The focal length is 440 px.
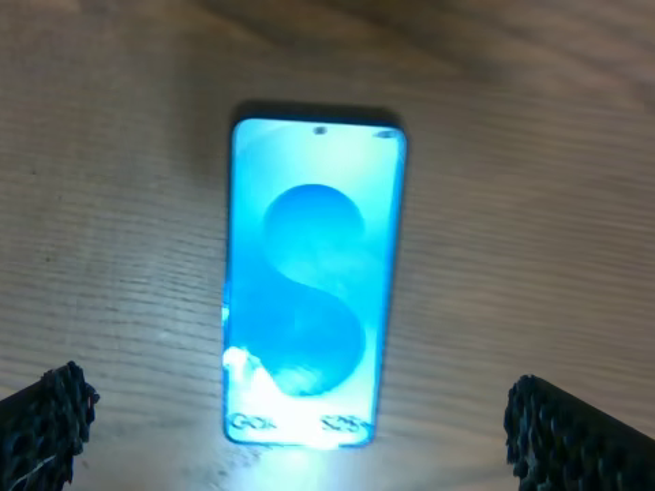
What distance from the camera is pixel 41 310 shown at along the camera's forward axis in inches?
7.69

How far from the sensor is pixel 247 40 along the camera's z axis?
0.181m

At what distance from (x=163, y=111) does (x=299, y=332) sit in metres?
0.114

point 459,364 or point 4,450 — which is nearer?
point 4,450

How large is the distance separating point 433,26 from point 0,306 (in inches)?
9.01

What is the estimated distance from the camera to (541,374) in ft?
0.776

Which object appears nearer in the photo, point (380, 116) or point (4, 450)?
point (4, 450)

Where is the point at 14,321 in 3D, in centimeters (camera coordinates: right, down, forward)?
(-14.6, 3.5, 19.5)

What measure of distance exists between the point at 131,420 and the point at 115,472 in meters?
0.032

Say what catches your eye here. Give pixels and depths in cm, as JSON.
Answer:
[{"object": "phone", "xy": [317, 273], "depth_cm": 19.8}]

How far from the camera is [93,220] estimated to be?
0.621 ft

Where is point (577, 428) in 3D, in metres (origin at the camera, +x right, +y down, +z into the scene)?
(0.042, 0.031, 0.076)

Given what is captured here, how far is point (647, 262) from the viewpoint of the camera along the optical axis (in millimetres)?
229

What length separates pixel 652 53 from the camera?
20.5 cm

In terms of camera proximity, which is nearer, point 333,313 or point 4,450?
point 4,450

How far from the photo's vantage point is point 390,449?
0.236 metres

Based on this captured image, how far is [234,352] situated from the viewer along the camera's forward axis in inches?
8.00

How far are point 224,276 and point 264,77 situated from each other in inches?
3.52
